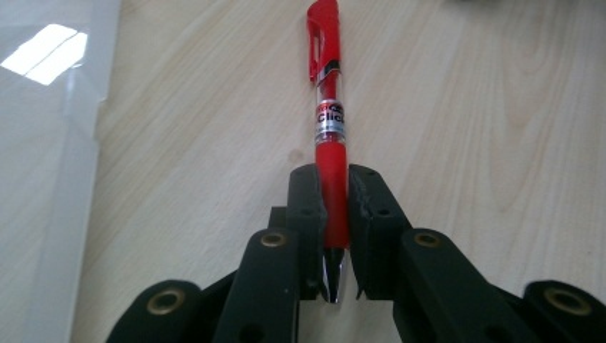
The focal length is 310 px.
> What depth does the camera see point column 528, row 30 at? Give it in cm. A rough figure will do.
17 cm
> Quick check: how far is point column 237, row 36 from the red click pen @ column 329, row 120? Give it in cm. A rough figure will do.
8 cm
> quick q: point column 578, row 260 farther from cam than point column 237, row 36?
no
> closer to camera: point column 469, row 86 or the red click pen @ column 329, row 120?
the red click pen @ column 329, row 120
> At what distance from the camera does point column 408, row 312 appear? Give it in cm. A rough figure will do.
7 cm
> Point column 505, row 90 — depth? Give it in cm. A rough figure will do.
15 cm
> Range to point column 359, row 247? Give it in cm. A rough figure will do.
8 cm
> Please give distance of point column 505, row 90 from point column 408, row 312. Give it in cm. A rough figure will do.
13 cm
